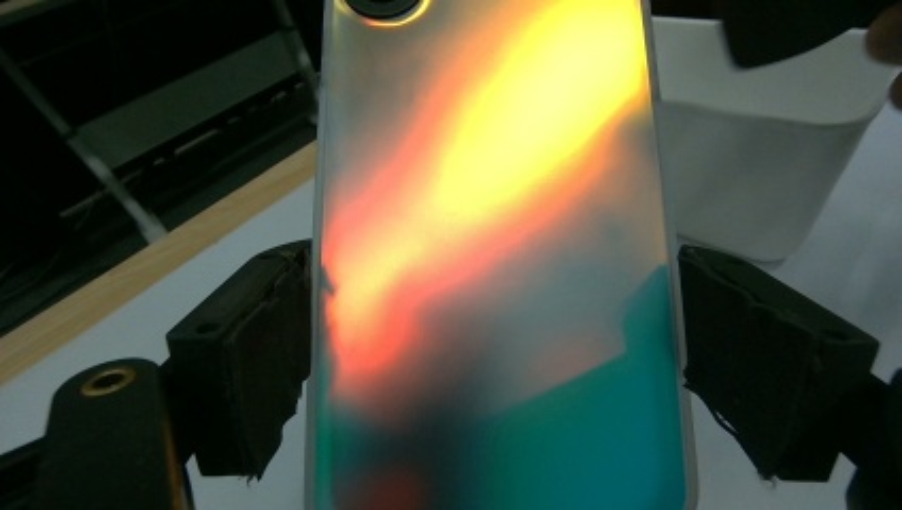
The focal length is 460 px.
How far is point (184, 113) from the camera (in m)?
1.486
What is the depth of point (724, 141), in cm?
22.2
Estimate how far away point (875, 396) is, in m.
0.063
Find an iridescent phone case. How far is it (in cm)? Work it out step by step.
Position in the image: (496, 400)
Endpoints: (318, 254), (666, 254)
Apparent size = 666 - 318 = 348 px
Real size ≈ 6.2 cm
Distance = focal length × real size / apparent size = 460 × 6.2 / 348 = 8.2 cm
